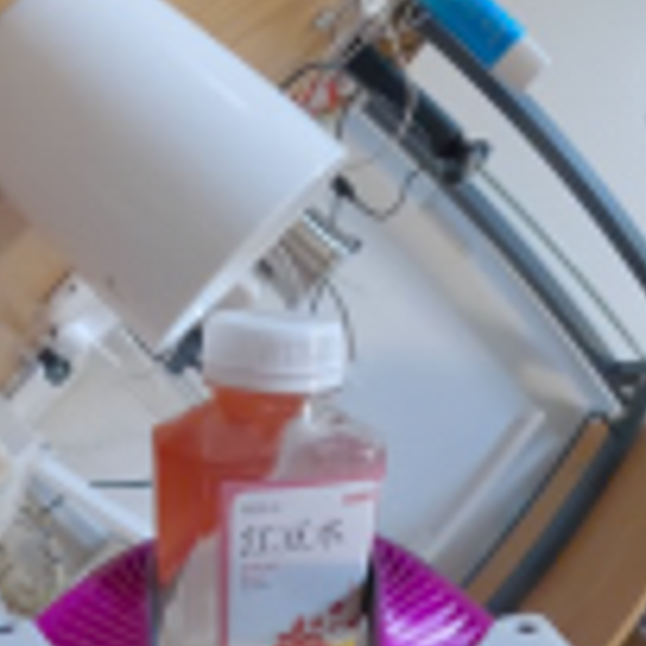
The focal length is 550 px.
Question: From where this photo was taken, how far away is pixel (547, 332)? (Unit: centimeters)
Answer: around 66.7 cm

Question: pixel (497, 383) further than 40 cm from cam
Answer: yes

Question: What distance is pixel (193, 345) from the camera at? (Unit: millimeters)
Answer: around 456 mm

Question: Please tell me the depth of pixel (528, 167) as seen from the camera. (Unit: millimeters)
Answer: around 702 mm

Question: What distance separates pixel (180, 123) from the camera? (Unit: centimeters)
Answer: around 10.8 cm

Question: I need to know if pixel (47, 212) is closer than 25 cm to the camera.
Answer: yes

